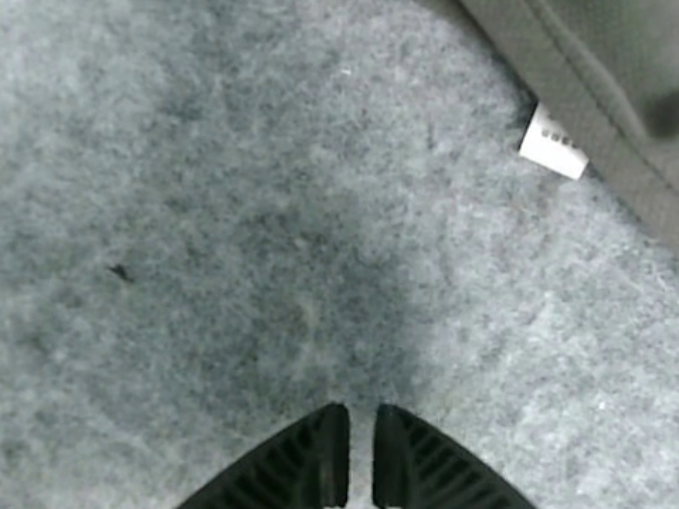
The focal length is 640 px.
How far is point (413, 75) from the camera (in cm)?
13.5
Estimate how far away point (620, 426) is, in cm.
13.6
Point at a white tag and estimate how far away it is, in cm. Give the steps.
Pixel: (553, 141)
Opposite edges: (527, 128), (586, 156)
Apparent size = √((586 − 527)² + (156 − 128)²) = 65 px
Actual size ≈ 1.4 cm
Depth = focal length × actual size / apparent size = 640 × 1.4 / 65 = 13.8 cm
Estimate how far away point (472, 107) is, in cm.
13.6
